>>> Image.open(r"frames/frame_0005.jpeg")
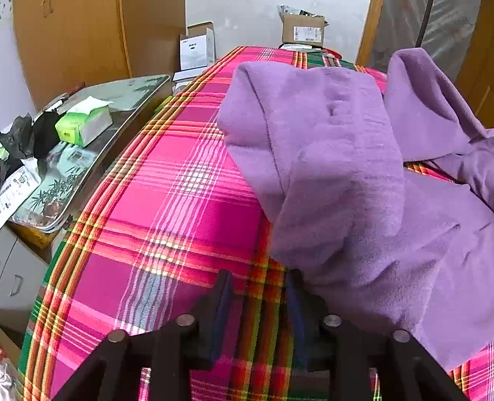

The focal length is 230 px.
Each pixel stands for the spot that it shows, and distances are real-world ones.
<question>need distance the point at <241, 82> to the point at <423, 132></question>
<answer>approx 166 mm</answer>
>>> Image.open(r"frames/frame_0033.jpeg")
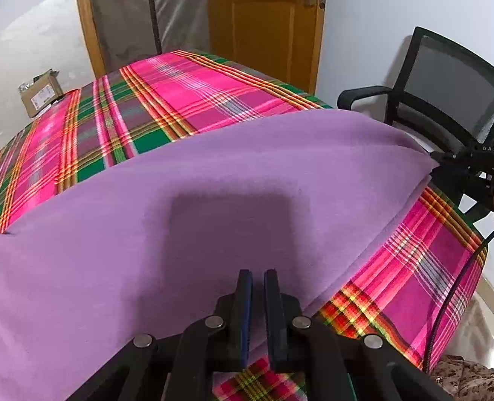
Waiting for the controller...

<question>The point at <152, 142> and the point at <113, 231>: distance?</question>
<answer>129 mm or so.</answer>
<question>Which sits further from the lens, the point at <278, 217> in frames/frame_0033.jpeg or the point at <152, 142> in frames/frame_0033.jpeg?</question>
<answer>the point at <152, 142> in frames/frame_0033.jpeg</answer>
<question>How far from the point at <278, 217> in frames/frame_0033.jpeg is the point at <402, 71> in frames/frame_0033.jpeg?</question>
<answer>Around 856 mm, point to point.</answer>
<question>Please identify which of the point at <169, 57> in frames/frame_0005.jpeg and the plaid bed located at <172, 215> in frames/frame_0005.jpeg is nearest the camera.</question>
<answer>The plaid bed located at <172, 215> in frames/frame_0005.jpeg, it seems.</answer>
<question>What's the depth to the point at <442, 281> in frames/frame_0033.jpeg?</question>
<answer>119 mm or so.</answer>
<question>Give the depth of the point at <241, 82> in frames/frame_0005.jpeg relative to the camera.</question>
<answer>About 168 mm.</answer>
